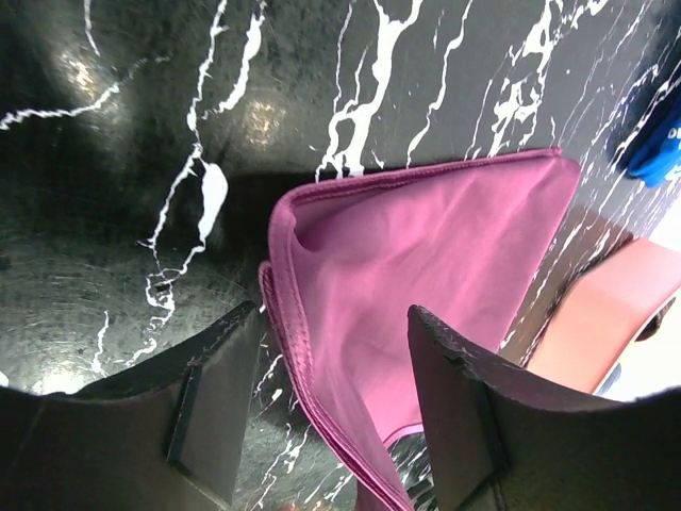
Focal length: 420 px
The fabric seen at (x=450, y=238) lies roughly 0.11 meters from the fingertips.
